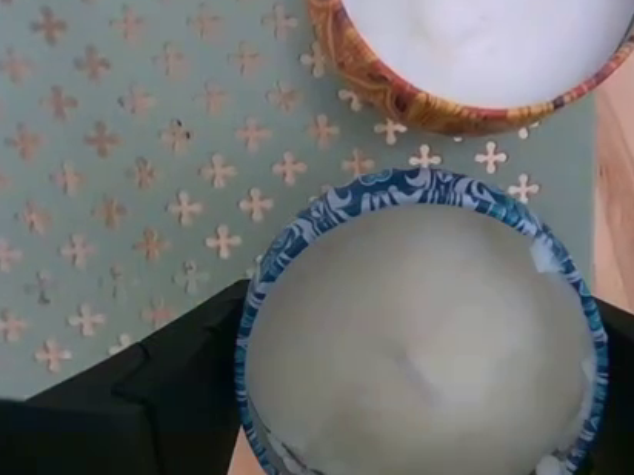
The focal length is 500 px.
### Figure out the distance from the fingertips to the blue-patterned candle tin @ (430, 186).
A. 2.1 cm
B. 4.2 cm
B

